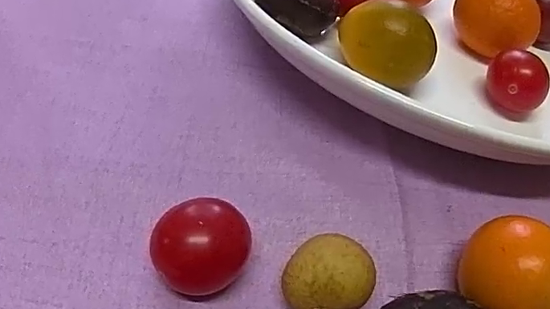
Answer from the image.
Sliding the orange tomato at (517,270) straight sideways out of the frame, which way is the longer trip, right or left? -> left
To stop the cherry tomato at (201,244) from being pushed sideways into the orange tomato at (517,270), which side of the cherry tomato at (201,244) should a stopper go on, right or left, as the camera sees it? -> right
